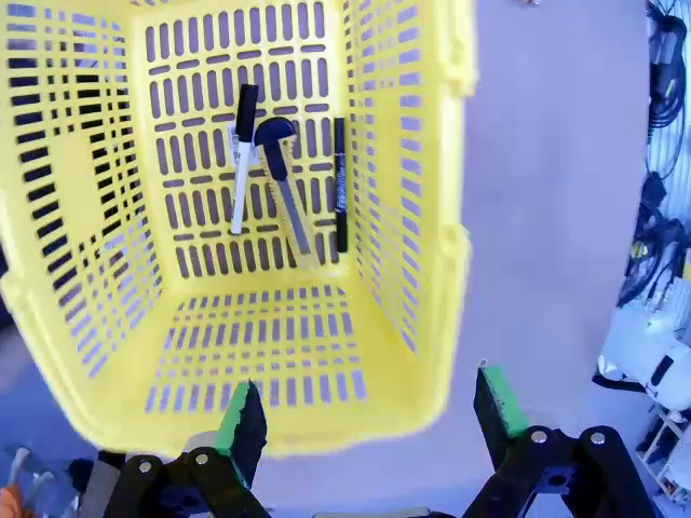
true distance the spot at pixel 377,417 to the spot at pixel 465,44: 22.1 centimetres.
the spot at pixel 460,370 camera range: 47.5 centimetres.
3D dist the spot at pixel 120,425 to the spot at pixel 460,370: 39.5 centimetres.
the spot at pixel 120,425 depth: 23.1 centimetres.
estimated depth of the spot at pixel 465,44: 14.5 centimetres.
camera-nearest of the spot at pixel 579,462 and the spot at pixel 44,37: The spot at pixel 579,462.
